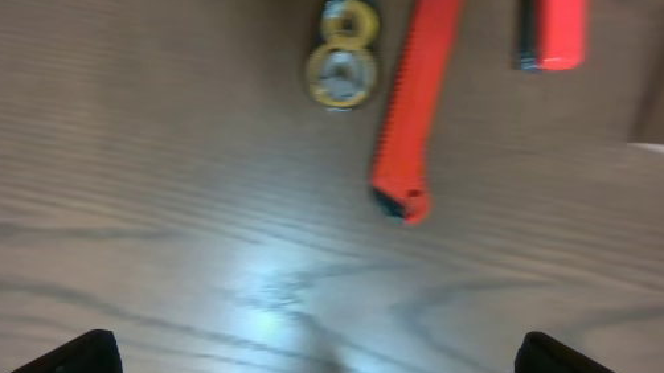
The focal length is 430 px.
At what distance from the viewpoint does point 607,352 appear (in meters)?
0.303

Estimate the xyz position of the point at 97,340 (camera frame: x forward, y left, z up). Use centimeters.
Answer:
(8.5, 4.9, -3.2)

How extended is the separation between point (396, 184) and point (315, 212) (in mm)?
56

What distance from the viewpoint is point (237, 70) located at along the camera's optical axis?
0.269m

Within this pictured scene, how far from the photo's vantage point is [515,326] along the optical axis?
298 millimetres

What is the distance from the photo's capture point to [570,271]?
294 millimetres

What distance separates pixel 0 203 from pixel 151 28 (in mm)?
155

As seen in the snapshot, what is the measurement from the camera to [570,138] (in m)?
0.282

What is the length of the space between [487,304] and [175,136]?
0.777 feet

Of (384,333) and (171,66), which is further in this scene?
(384,333)

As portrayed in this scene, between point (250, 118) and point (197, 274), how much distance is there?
0.111 metres

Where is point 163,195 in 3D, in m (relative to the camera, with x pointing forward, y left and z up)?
(0.278, 0.111, -0.006)

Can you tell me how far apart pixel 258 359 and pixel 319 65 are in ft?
0.662

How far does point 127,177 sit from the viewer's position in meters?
0.275

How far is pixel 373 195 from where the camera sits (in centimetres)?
26.7

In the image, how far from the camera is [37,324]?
28.7 cm

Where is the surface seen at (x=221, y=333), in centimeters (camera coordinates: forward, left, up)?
(29.2, 7.7, -10.3)

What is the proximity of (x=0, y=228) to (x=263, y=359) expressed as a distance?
7.89 inches

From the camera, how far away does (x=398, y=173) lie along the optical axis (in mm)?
266
